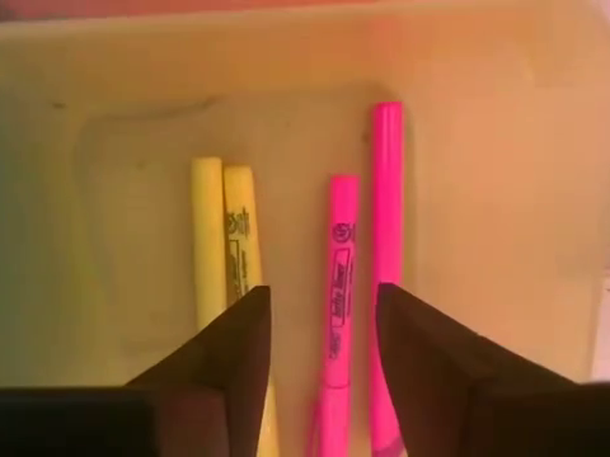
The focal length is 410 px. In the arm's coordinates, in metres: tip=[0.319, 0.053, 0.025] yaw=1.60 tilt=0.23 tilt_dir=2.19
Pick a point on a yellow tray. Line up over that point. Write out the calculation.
Yellow tray: pixel (10, 191)
Spot straight below the gripper: (296, 260)
Error right in the picture ≈ -0.087 m
Error up in the picture ≈ 0.027 m
Picture right, in the arm's axes = (cos(yaw), sin(yaw)) = (cos(1.60), sin(1.60)) = (-0.029, 1.000)
Picture up, in the arm's axes = (-sin(yaw), cos(yaw)) = (-1.000, -0.029)
Move = error right · picture right + error up · picture up = -0.087 · (-0.029, 1.000) + 0.027 · (-1.000, -0.029) = (-0.024, -0.088) m
Goal = tip + move = (0.319, 0.053) + (-0.024, -0.088) = (0.295, -0.035) m
Distance to move = √((-0.024)² + (-0.088)²) = 0.091 m
Already lined up (within 0.02 m)? 0.091 ≥ 0.02, so no
